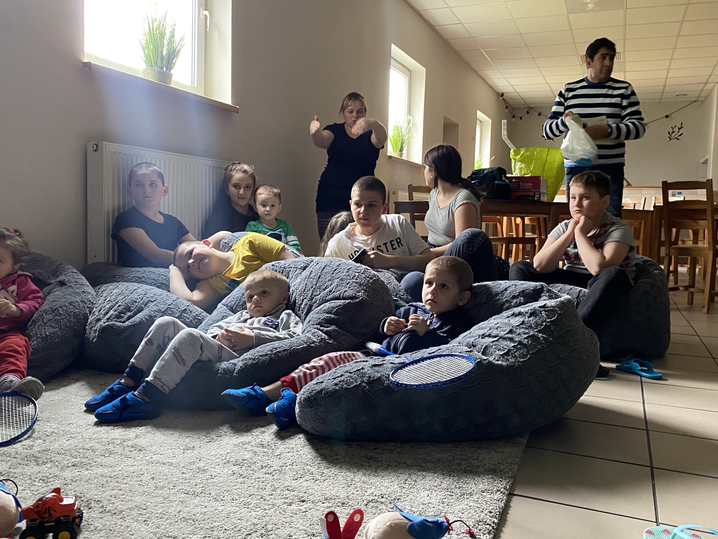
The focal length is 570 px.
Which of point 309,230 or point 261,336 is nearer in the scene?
point 261,336

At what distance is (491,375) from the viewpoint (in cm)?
135

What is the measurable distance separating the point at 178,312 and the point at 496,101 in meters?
8.01

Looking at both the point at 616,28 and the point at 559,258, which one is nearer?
the point at 559,258

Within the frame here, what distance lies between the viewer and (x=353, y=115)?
11.5 feet

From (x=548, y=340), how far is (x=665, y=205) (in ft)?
11.6

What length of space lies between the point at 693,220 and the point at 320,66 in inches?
119

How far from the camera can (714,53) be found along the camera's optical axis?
6594 mm

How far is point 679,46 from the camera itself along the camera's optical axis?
6.34 meters

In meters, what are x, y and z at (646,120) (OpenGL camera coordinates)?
(4.54, 2.35, -9.05)

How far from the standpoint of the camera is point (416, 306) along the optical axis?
6.46ft

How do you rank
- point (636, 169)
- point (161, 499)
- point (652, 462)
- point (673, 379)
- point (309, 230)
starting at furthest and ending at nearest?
point (636, 169), point (309, 230), point (673, 379), point (652, 462), point (161, 499)

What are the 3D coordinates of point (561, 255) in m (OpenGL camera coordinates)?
(0.86, 0.06, -2.44)

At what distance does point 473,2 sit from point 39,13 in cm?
416

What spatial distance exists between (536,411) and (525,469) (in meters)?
0.17

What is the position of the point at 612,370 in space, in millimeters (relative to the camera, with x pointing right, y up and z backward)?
(982, -391, -2219)

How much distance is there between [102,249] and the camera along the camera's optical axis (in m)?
2.54

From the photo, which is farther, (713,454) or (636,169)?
(636,169)

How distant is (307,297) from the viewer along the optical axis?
6.49 ft

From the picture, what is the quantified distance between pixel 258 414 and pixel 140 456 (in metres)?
0.36

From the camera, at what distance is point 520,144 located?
1016cm

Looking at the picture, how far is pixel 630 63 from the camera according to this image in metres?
7.04

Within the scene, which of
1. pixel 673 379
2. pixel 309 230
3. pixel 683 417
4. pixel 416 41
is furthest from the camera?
pixel 416 41
